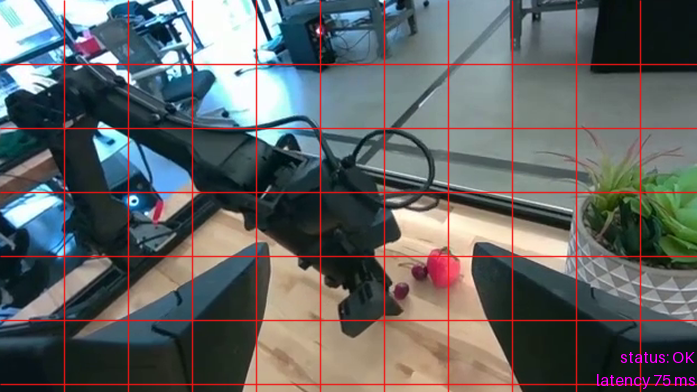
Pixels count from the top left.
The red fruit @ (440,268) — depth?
1.6 ft
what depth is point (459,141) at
7.5 ft
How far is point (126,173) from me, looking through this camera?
6.5 ft
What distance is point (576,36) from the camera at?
9.7 ft
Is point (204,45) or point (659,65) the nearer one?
point (659,65)
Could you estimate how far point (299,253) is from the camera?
1.3 ft
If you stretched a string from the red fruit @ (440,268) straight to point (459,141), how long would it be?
6.4 ft
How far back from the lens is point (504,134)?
7.4 ft
